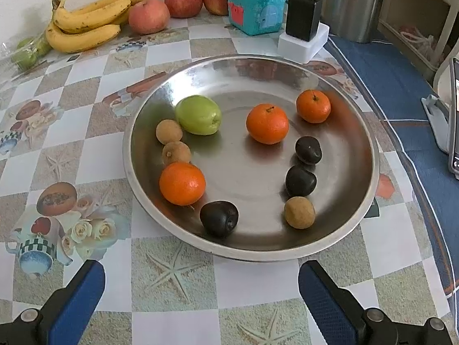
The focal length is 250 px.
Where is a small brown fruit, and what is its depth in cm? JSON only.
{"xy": [299, 211], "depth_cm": 18.1}
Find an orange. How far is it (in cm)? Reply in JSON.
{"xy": [181, 183], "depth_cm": 19.2}
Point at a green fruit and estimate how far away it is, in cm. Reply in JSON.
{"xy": [197, 113], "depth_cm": 22.2}
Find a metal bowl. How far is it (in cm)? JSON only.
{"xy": [245, 172], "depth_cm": 22.5}
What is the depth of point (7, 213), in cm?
23.0
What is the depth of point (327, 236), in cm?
15.5
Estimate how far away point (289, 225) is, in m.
0.20
